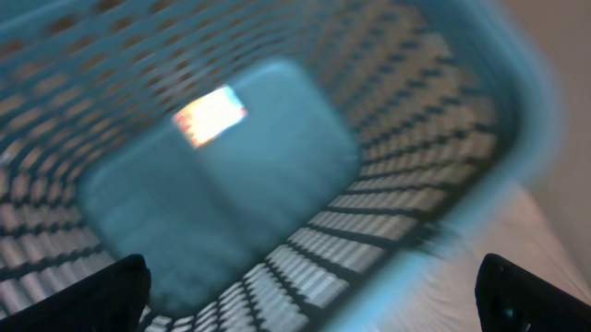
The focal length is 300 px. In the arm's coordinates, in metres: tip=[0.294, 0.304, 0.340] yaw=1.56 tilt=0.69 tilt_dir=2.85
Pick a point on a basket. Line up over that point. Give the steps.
Basket: at (282, 220)
Where the gripper would land: (241, 237)
Error right in the picture ≈ 0.055 m
Error up in the picture ≈ 0.024 m
Picture right, in the arm's axes = (cos(yaw), sin(yaw)) = (cos(1.56), sin(1.56)) = (0.011, 1.000)
Picture up, in the arm's axes = (-sin(yaw), cos(yaw)) = (-1.000, 0.011)
Move = error right * picture right + error up * picture up = 0.055 * (0.011, 1.000) + 0.024 * (-1.000, 0.011) = (-0.023, 0.055) m
Goal = tip + move = (0.294, 0.304) + (-0.023, 0.055) = (0.271, 0.359) m
Length of the move = sqrt((-0.023)^2 + 0.055^2) = 0.060 m
Already lined up (within 0.02 m)? 0.060 >= 0.02, so no
